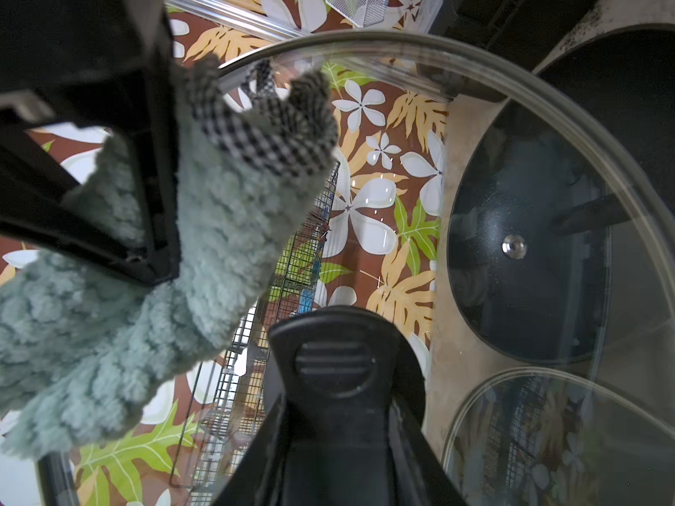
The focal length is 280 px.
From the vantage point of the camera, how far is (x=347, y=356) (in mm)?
78

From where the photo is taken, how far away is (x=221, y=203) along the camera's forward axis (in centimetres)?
6.4

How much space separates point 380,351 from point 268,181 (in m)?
0.051

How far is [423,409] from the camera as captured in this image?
98mm

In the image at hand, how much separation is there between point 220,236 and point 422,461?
69mm

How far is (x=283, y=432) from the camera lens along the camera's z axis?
79mm

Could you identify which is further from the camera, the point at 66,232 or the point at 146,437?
the point at 146,437

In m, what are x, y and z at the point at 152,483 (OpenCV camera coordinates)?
(-0.314, 0.365, 0.489)

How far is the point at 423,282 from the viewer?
0.675m

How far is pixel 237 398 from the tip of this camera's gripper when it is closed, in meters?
0.504

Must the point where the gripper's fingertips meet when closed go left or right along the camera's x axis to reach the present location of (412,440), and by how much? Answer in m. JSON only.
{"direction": "right", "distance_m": 0.018}

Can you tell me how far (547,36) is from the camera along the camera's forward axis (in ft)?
1.346

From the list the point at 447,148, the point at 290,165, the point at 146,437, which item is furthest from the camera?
the point at 447,148

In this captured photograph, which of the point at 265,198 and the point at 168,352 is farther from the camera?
the point at 168,352

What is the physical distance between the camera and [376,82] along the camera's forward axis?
2.524 ft

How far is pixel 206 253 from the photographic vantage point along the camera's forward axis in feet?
0.252

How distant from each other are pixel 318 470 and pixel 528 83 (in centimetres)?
16.2

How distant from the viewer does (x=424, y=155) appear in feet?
2.467

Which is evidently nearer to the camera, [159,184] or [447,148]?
[159,184]

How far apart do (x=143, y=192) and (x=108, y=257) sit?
0.028 m

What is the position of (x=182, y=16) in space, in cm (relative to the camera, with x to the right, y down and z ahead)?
(-37.9, -54.2, 68.9)

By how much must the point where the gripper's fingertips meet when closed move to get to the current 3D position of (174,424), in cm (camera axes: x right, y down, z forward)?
(-29.0, 23.6, 41.6)

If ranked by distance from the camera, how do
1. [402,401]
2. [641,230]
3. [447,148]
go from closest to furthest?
[402,401] → [641,230] → [447,148]

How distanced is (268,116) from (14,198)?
0.219ft

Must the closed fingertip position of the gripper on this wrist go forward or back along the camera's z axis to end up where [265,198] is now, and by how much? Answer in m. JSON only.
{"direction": "back", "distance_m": 0.033}

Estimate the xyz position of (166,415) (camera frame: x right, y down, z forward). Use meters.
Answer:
(-0.305, 0.270, 0.511)

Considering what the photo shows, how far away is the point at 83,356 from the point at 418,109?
856mm
